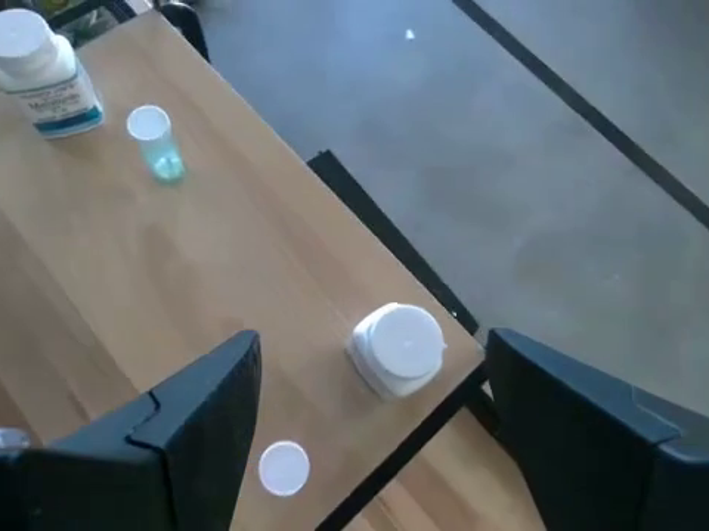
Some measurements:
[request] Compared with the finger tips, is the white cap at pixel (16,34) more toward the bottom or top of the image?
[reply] Top.
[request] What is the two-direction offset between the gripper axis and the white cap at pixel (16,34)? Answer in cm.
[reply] Left by 20.7 cm and up by 8.6 cm.
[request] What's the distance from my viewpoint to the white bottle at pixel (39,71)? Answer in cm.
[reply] 30.3 cm.
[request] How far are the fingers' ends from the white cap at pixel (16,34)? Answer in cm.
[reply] 31.9 cm.
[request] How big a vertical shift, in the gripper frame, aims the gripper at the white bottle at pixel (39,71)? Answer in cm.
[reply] Up by 6.5 cm.
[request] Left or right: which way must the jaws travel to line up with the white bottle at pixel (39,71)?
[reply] Left.
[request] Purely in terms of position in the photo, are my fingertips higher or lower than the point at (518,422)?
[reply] Higher.
